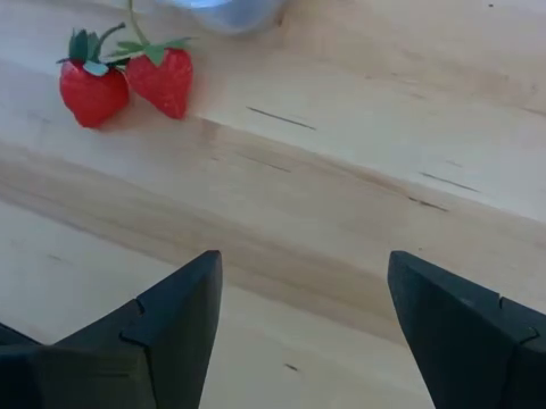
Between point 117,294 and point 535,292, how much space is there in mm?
193

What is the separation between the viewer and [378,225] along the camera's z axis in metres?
0.166

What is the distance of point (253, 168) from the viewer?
18.2 centimetres

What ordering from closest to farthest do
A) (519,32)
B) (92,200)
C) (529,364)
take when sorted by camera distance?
(529,364) < (519,32) < (92,200)

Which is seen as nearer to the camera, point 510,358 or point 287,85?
point 510,358

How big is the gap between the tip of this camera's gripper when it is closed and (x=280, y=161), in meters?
0.081

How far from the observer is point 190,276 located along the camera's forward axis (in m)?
0.084

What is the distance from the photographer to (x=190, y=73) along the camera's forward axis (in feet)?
0.611

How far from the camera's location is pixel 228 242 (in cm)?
18.1

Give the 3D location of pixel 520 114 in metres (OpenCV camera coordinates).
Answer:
(0.108, -0.039, 0.157)

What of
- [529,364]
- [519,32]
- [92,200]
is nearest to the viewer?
[529,364]

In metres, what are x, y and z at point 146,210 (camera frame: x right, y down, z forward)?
(-0.065, 0.003, 0.192)

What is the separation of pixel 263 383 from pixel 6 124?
0.205 metres

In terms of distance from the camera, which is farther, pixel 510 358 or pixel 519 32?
pixel 519 32

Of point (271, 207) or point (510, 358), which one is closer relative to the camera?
point (510, 358)

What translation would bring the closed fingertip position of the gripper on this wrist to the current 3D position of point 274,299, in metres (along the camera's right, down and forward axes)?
(-0.012, 0.025, 0.064)

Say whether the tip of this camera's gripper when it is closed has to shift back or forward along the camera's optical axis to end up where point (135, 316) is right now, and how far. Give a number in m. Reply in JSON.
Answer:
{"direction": "back", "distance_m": 0.044}

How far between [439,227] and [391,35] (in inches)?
3.66

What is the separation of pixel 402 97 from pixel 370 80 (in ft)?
0.056

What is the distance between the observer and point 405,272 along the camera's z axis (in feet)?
0.315

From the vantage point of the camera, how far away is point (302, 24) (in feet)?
0.604

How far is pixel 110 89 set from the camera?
186 mm

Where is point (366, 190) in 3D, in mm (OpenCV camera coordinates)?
(43, -7, 169)

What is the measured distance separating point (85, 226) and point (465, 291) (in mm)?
186

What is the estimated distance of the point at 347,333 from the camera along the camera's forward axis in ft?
0.538

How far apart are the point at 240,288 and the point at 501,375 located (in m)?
0.127

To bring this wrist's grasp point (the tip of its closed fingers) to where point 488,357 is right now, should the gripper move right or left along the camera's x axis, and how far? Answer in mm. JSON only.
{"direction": "right", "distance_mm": 27}
